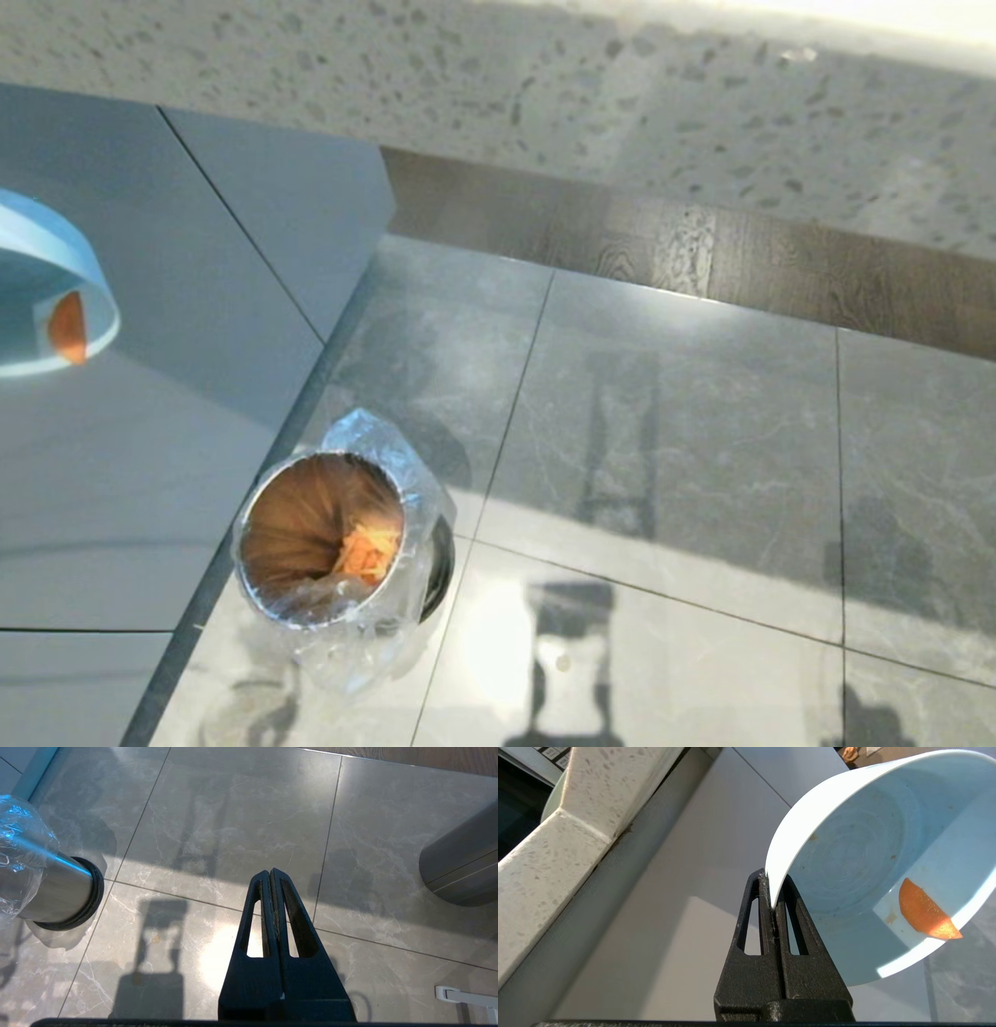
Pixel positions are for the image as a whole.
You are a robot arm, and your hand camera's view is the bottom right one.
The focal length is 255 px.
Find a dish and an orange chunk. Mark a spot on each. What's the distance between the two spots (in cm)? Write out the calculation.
Dish: pixel (860, 856), depth ≈ 16.8 cm
Orange chunk: pixel (924, 911), depth ≈ 16.0 cm
Difference across the image ≈ 5.2 cm
Depth difference = 16.8 - 16.0 = 0.8 cm
Total distance = √(difference across the image² + depth difference²) = √(5.2² + 0.8²) = 5.3 cm
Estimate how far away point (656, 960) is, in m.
0.207
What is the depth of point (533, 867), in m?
0.149
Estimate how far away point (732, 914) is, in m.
0.277
